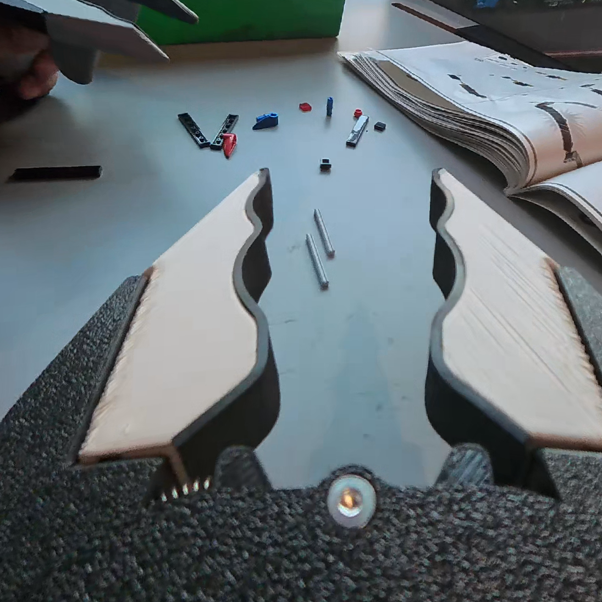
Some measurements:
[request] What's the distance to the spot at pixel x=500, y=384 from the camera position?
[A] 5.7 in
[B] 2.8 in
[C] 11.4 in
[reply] [B]
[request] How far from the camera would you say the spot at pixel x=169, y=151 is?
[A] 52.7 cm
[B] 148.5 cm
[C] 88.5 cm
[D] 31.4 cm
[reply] [D]
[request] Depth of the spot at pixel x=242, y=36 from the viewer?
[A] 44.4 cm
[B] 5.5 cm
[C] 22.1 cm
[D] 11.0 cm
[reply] [A]
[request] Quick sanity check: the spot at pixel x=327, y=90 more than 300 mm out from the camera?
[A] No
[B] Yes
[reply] [B]
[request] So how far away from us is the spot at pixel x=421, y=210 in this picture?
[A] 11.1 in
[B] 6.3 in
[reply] [A]
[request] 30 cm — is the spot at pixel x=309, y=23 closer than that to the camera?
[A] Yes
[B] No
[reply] [B]
